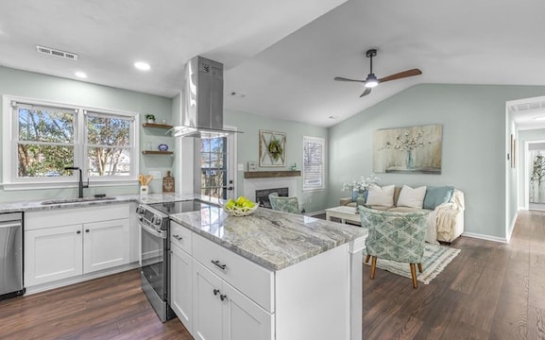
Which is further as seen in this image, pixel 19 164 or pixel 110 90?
pixel 110 90

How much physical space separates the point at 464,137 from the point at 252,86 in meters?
4.05

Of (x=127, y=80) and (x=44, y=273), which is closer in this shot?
(x=44, y=273)

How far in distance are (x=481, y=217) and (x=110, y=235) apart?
591 cm

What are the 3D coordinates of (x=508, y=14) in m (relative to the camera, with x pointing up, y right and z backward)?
(1.42, 2.15, -2.31)

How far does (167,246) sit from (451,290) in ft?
9.41

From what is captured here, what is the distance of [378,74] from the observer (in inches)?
167

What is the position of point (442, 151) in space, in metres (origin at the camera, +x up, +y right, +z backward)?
(0.36, 3.35, -4.94)

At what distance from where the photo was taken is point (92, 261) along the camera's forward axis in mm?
2628

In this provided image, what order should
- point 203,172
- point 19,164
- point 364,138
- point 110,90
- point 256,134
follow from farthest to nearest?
point 364,138 → point 256,134 → point 203,172 → point 110,90 → point 19,164

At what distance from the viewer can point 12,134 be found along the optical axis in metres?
2.63

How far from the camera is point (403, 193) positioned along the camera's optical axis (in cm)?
503

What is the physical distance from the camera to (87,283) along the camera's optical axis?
8.53 ft

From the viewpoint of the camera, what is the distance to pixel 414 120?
17.3 ft

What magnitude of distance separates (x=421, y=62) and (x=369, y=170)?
8.93 ft

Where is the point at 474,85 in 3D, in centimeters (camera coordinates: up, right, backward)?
(153, 366, -456)

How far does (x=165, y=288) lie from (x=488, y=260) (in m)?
4.12

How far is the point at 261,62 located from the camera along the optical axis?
3461mm

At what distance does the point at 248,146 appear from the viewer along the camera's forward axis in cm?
505

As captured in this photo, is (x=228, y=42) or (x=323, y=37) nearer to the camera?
(x=228, y=42)

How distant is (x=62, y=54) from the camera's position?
2285 mm

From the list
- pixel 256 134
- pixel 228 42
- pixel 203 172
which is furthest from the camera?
pixel 256 134

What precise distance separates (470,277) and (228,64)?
12.0 ft
